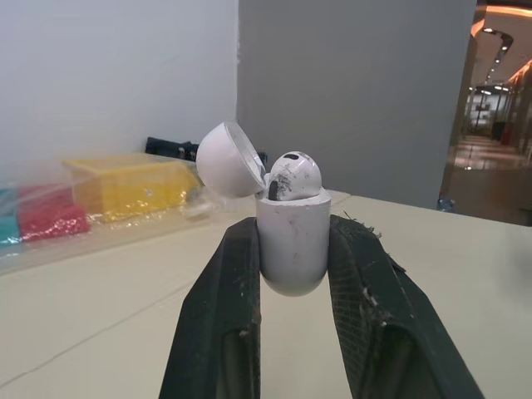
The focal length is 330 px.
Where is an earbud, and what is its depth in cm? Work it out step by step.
Position in the image: (294, 174)
Opposite edges: (270, 176), (320, 176)
Apparent size = 320 - 270 = 50 px
Real size ≈ 1.3 cm
Depth = focal length * real size / apparent size = 330 * 1.3 / 50 = 8.6 cm
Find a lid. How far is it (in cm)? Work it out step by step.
Position in the image: (231, 169)
Opposite edges: (209, 133), (246, 195)
Apparent size = sqrt((246 - 209)^2 + (195 - 133)^2) = 72 px
Real size ≈ 1.9 cm
Depth = focal length * real size / apparent size = 330 * 1.9 / 72 = 8.7 cm
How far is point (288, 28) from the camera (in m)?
0.804
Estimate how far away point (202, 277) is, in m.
0.072
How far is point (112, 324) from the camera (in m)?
0.240
